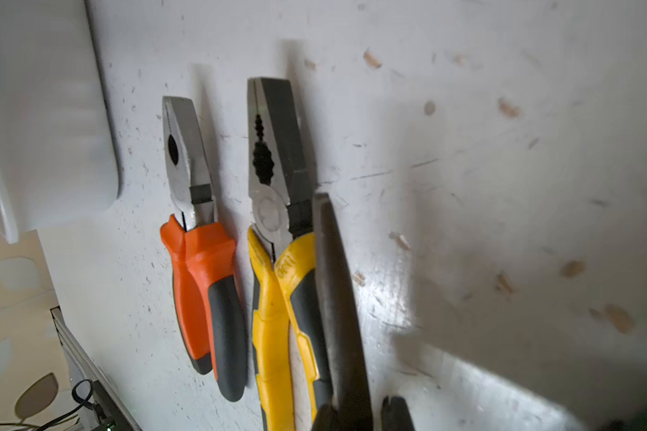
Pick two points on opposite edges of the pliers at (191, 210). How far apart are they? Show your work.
Actual span ≈ 15.5 cm
Edge pixels: (168, 96), (232, 401)
Span in the image = √((232 − 168)² + (401 − 96)²) = 312 px
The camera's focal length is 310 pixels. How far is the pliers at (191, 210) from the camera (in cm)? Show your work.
Distance = focal length × actual span ÷ span in the image = 310 × 15.5 ÷ 312 = 15.4 cm
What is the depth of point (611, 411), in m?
0.081
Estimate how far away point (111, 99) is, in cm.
20.2
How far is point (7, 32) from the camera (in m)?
0.167
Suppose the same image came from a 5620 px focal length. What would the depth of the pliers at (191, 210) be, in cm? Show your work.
Distance = focal length × actual span ÷ span in the image = 5620 × 15.5 ÷ 312 = 279.2 cm
